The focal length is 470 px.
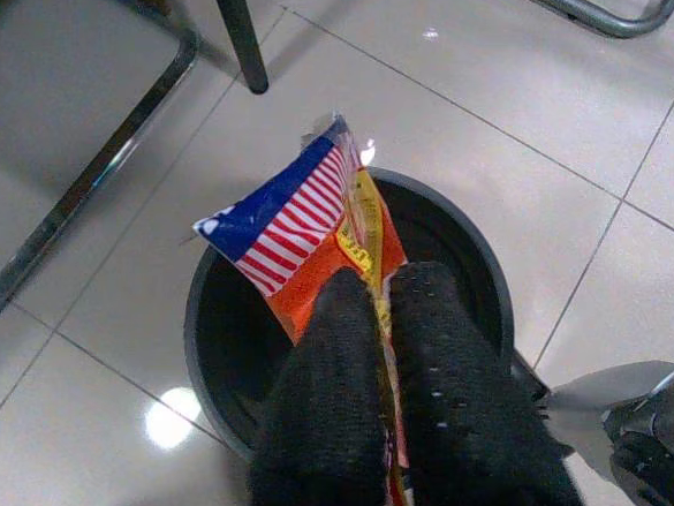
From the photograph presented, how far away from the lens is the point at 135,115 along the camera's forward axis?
66.1cm

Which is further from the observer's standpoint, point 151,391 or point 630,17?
point 630,17

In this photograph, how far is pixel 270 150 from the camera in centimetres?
66.8

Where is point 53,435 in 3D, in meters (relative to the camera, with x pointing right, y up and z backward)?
(-0.364, -0.234, -0.596)

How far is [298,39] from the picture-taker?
70.1 centimetres

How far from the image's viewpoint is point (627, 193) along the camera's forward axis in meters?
0.672

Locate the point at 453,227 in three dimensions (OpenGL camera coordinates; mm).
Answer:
(98, 21, -386)

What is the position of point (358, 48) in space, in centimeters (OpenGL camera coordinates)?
(3.4, 31.0, -70.0)

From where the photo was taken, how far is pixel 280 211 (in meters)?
0.099

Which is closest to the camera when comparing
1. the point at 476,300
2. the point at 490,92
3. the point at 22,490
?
the point at 476,300

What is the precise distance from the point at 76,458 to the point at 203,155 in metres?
0.433

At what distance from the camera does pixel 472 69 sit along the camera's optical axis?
2.290 ft

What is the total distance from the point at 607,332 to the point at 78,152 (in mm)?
785

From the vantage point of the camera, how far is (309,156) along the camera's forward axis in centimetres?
11.4

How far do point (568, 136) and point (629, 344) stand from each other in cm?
31.0

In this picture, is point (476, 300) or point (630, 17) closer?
point (476, 300)

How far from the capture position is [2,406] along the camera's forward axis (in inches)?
23.65

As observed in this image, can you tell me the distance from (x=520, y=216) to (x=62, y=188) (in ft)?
2.130

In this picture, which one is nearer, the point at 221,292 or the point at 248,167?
the point at 221,292

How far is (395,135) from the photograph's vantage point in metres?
0.677

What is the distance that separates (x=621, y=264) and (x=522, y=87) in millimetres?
299

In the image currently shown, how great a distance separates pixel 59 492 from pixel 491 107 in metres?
0.787

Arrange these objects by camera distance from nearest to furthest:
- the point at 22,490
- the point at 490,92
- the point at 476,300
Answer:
the point at 476,300, the point at 22,490, the point at 490,92
